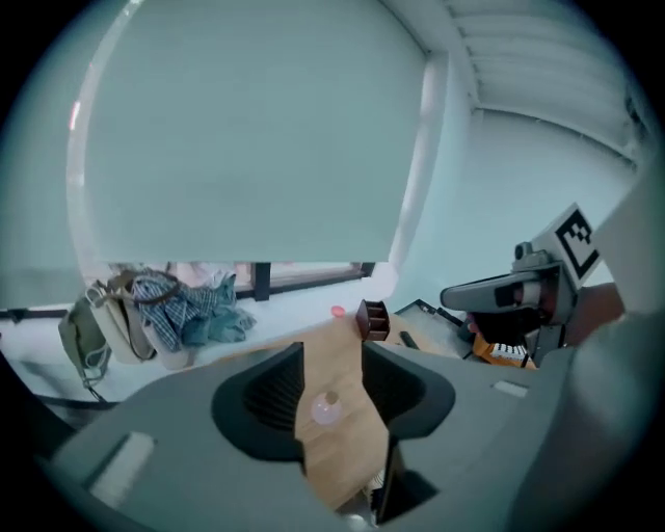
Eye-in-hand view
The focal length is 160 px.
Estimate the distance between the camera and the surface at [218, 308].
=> It's roughly 0.498 meters from the lens.
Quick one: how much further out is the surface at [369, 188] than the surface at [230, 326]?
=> Depth difference is 0.315 meters.
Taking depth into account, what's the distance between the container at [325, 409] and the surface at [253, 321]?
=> roughly 0.445 meters
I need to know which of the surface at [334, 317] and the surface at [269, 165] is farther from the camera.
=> That would be the surface at [334, 317].
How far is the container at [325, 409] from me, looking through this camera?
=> Looks like 0.336 meters.
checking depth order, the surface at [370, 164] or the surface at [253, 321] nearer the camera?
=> The surface at [253, 321].
